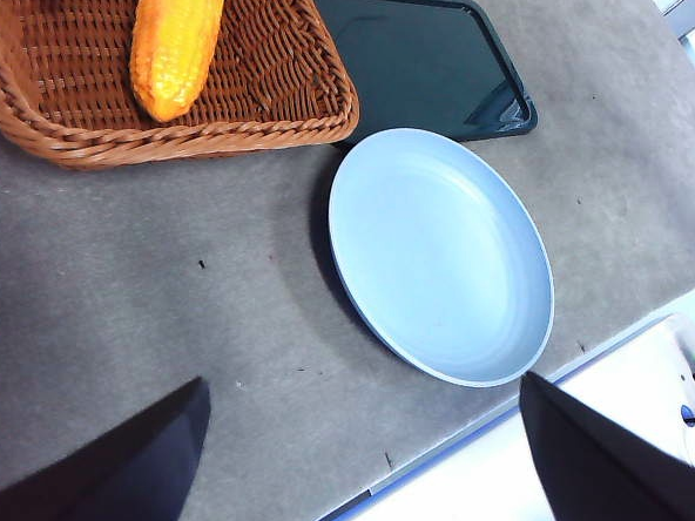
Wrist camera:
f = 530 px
[request] Checking: how far is the corn seen at <175, 39> from my camera right now in mm? Just the number.
[reply] 294
[request] How far is pixel <498, 352> from me, looking through this camera in mm? Just the number.
[reply] 385
[request] i need the depth for pixel <2, 447>
In mm, please. Just the number.
[reply] 235
[request] Need the camera-distance difference: pixel <410, 471> minus pixel <571, 411>. In mm, please. Just the number.
[reply] 227
[request] Which one is closer to the lens, pixel <373, 507> or pixel <554, 109>, in this image?
[reply] pixel <373, 507>
[request] From the corn seen at <175, 39>, how far is pixel <101, 236> in mm? Just the number.
[reply] 114
[request] How far from the camera would you say pixel <101, 236> is in mm? Just the number.
[reply] 291
